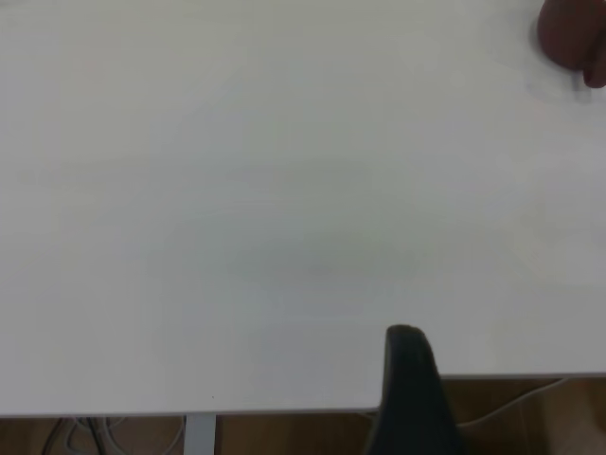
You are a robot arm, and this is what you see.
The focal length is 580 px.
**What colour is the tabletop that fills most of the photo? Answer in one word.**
White

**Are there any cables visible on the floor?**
Yes, there are cables.

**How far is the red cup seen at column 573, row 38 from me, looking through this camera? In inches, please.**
Roughly 20.6 inches.

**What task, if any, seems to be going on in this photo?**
No clear task is visible

